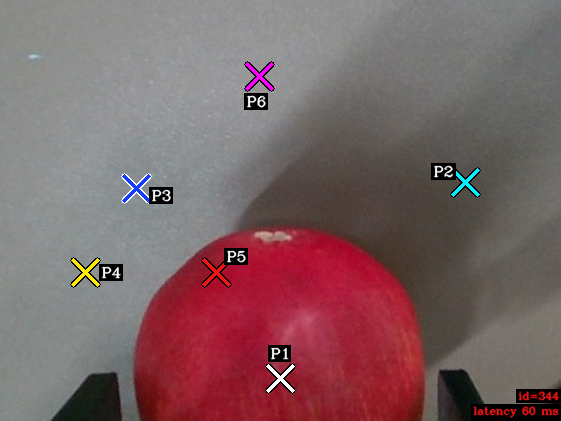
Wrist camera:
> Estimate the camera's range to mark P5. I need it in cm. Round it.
14
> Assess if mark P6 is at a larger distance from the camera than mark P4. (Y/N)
N
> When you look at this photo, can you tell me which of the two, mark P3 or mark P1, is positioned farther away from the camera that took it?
mark P3
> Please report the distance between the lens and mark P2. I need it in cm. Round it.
16
